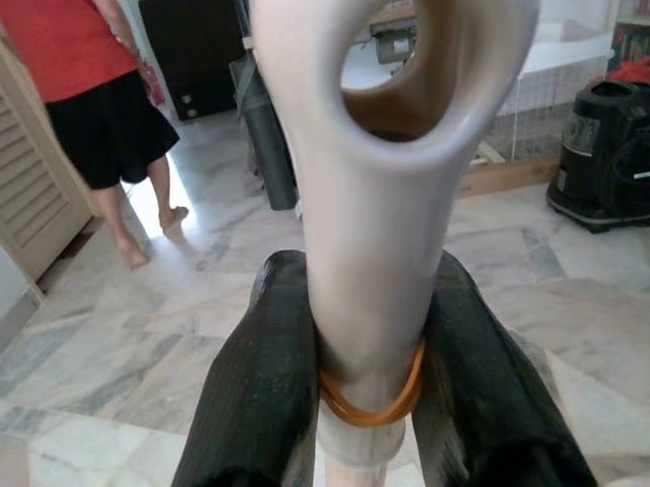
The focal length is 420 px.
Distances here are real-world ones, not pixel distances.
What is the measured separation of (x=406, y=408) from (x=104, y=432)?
1175mm

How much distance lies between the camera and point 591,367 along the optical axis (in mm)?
939

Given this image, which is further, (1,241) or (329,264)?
(1,241)

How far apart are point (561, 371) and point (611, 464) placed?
196 mm

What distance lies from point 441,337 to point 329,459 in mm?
54

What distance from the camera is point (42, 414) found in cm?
108.9

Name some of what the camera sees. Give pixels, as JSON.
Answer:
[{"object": "handle", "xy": [376, 203]}]

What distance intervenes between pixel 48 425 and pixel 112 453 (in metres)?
0.233

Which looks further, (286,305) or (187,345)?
(187,345)

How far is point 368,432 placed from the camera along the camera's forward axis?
0.086 meters

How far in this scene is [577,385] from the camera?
0.913 metres

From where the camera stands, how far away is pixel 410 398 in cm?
7.6

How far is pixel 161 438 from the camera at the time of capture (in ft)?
3.179

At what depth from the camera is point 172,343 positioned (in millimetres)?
1229

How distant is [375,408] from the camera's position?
7.6 cm

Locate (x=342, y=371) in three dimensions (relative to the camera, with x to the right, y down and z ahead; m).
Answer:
(0.002, 0.022, 0.071)

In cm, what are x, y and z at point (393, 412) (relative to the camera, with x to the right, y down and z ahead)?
(1.2, 3.2, 7.7)

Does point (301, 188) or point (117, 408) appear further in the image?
point (117, 408)
